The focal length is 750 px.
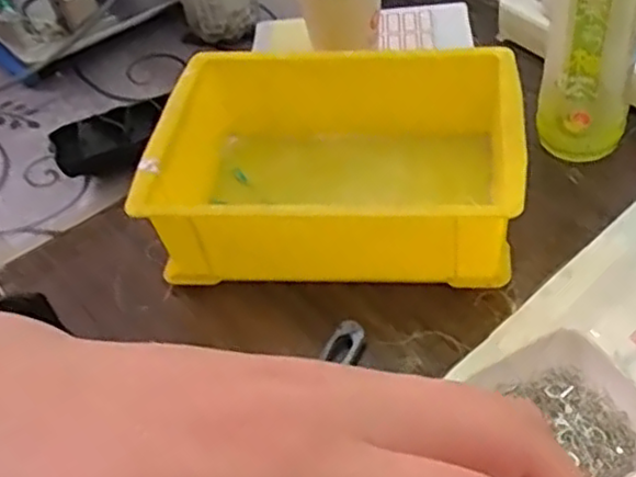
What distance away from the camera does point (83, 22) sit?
28.76 inches

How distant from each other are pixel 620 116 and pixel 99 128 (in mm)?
407

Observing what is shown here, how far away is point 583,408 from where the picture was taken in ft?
1.306

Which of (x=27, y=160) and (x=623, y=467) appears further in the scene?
(x=27, y=160)

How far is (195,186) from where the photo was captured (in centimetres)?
52.6

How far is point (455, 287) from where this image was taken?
18.91 inches

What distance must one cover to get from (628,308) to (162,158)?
0.314 meters

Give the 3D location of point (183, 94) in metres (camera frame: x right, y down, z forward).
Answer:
(-0.094, -0.102, 0.553)

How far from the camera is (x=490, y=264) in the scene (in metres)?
0.470

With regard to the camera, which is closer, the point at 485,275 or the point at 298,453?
the point at 298,453

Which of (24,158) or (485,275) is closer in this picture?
(485,275)

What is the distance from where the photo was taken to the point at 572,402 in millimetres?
401

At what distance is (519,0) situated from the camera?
0.678 metres

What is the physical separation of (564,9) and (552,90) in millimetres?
62

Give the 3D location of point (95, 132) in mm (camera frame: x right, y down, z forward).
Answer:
(-176, -84, 630)

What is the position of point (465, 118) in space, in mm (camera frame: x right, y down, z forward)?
(115, -92, 574)

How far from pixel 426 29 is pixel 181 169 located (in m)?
0.307

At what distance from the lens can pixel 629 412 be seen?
1.276 ft

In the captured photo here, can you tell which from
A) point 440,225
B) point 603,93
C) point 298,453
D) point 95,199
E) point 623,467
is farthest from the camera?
point 95,199

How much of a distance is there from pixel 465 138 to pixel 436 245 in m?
0.151

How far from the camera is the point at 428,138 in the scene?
0.594 metres

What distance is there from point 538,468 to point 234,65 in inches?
18.76

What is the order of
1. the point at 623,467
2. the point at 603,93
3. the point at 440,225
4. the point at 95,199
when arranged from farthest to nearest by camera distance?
the point at 95,199 → the point at 603,93 → the point at 440,225 → the point at 623,467
